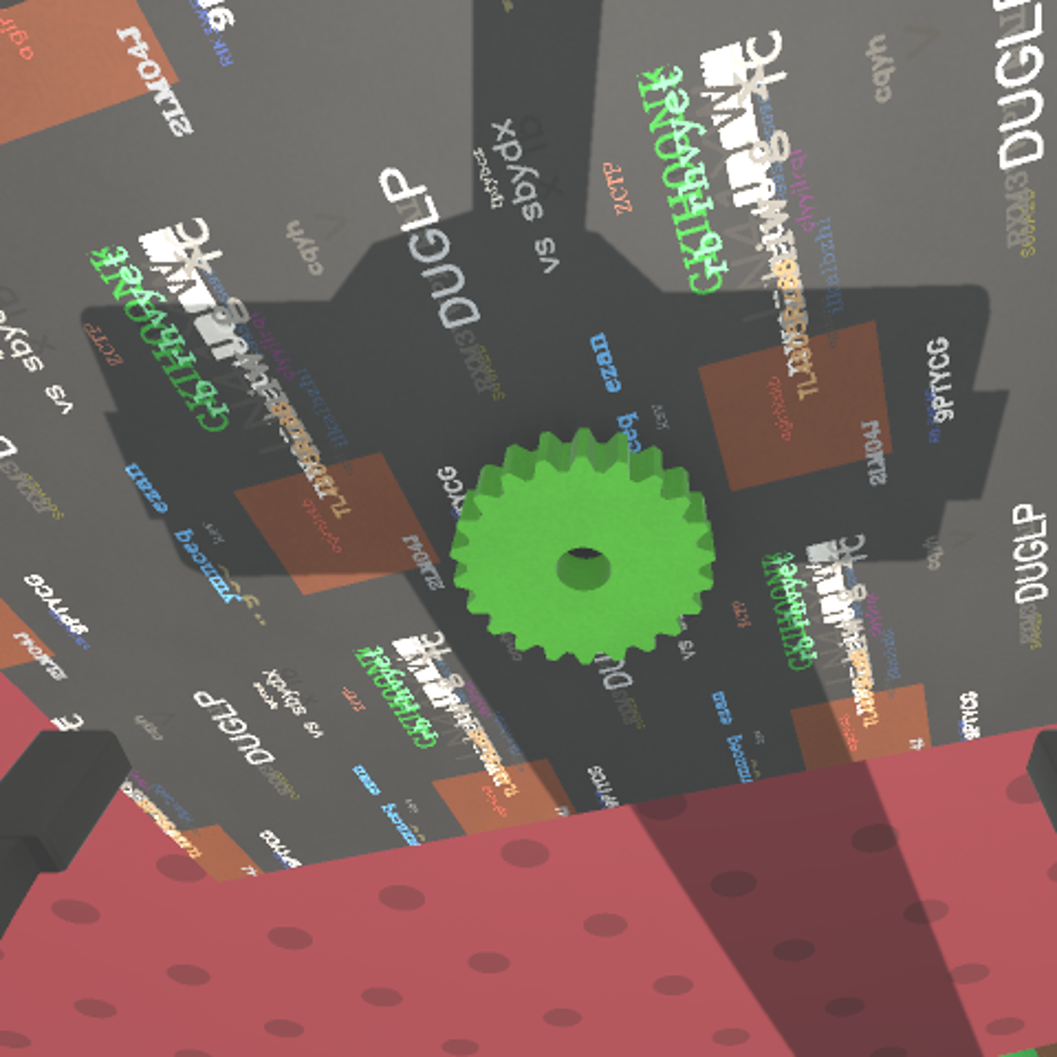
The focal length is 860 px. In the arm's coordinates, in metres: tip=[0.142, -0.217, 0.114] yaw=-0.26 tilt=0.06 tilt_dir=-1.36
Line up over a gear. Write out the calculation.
Gear: at (584, 511)
Spot straight below the gripper: (587, 514)
Offset right in the picture ≈ 0.000 m
Offset up in the picture ≈ 0.001 m
Picture right, in the arm's axes = (cos(yaw), sin(yaw)) = (cos(-0.26), sin(-0.26)) = (0.966, -0.257)
Picture up, in the arm's axes = (-sin(yaw), cos(yaw)) = (0.257, 0.966)
Move = offset right × picture right + offset up × picture up = 0.000 × (0.966, -0.257) + 0.001 × (0.257, 0.966) = (0.000, 0.001) m
New position = tip + move = (0.142, -0.217) + (0.000, 0.001) = (0.142, -0.216) m
Distance to move = √(0.000² + 0.001²) = 0.001 m
Already lined up (within 0.02 m)? 0.001 < 0.02, so yes
